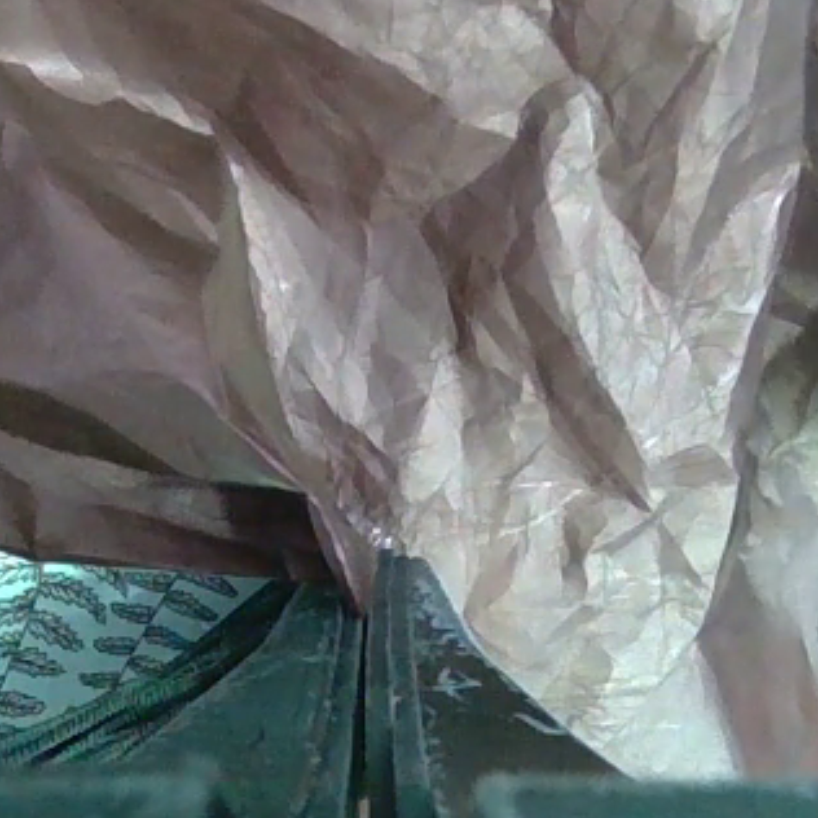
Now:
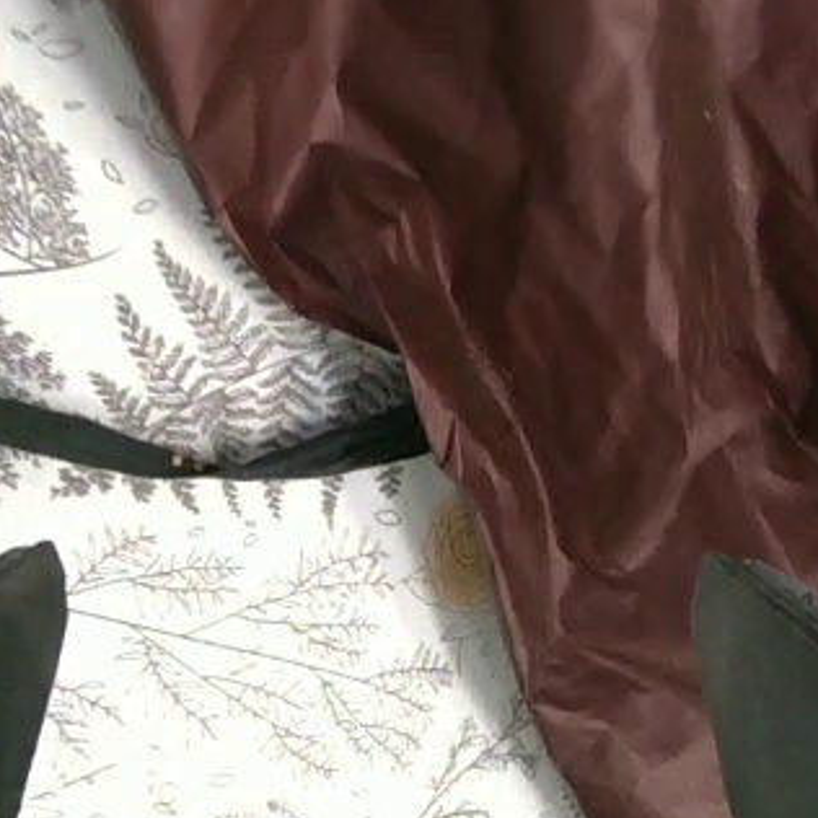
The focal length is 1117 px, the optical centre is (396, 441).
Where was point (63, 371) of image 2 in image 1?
out of view
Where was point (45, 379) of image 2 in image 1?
out of view
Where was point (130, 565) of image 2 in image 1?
out of view
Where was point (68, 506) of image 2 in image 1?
out of view
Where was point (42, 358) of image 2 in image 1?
out of view
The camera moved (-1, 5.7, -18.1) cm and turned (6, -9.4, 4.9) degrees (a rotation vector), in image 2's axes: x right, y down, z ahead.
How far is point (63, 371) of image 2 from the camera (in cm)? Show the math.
Match in image 1: out of view, so can't triangulate
Depth by eye ≈ 28.1 cm
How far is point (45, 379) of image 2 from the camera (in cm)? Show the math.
Match in image 1: out of view, so can't triangulate
Depth by eye ≈ 27.9 cm
